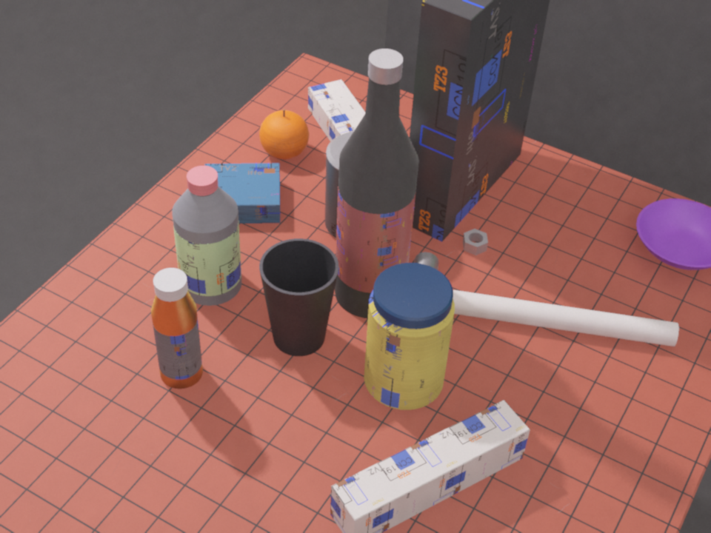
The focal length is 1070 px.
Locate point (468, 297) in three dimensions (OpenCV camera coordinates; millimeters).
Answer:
(118, 32, 1124)

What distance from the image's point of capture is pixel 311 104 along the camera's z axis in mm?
1364

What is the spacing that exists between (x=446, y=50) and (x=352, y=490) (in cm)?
43.1

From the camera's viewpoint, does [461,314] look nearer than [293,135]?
Yes

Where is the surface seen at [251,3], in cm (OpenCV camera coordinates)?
(-27.0, -68.3, 278.6)

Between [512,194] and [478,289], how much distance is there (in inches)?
6.56

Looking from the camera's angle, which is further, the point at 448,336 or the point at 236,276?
the point at 236,276

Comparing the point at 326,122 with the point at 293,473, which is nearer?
the point at 293,473

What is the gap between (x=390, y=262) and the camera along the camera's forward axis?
3.533 feet

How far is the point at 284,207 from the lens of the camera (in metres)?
1.248

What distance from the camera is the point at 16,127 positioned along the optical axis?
2395 millimetres

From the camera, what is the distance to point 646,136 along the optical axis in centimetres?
158.1

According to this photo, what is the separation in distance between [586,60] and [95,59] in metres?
1.423

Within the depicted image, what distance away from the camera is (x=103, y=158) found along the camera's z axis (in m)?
2.333

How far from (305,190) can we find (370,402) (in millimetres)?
319

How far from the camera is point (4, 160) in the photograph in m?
2.316

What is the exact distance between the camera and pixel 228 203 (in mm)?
1073
